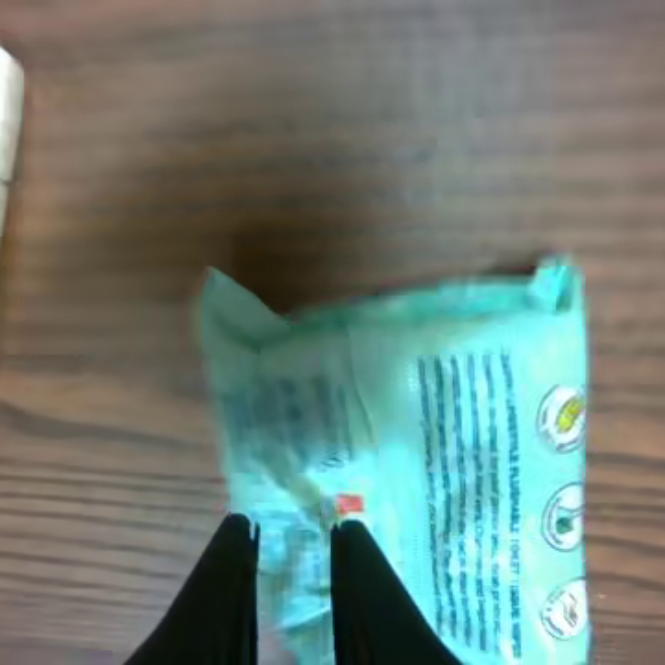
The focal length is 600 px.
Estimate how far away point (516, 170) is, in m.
0.13
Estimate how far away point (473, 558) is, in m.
0.12
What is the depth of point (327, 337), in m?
0.11
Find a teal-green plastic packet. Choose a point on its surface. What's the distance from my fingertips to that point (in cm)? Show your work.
Where the fingertips would meet: pixel (313, 550), depth ≈ 9.5 cm
Teal-green plastic packet: pixel (399, 398), depth ≈ 11.2 cm
Forward = object depth − fingertip depth = 11.2 − 9.5 = 1.7 cm
Right of the fingertips ≈ 1.6 cm
Down from the fingertips ≈ -2.2 cm
Straight-line distance = √(forward² + right² + down²) = √(1.7² + 1.6² + (-2.2)²) = 3.2 cm
